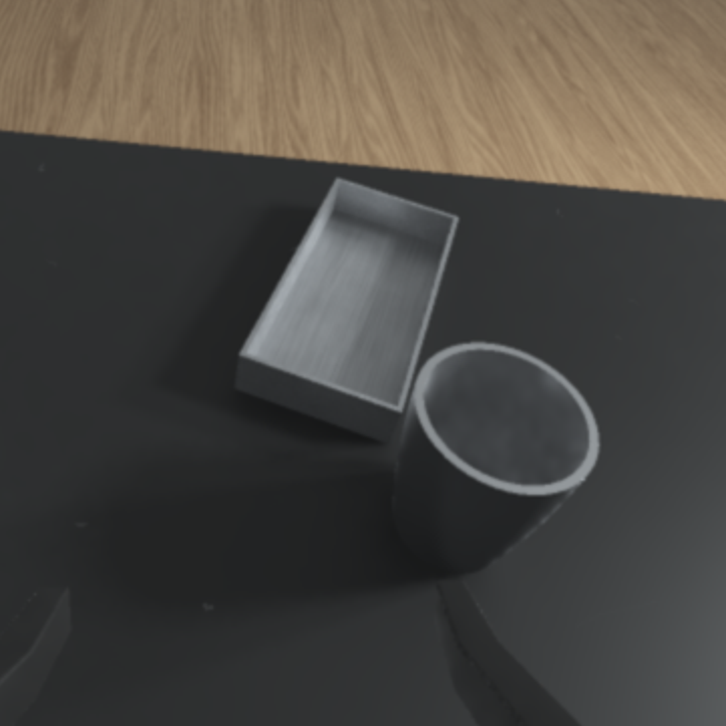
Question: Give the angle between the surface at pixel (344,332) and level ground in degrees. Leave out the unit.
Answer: 0

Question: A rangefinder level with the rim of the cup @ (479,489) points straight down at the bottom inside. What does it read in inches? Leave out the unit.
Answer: 2.4

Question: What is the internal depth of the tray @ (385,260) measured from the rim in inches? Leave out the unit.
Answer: 0.8

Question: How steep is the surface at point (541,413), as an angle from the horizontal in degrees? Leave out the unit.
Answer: 85

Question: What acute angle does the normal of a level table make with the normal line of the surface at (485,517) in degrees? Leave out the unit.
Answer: 85

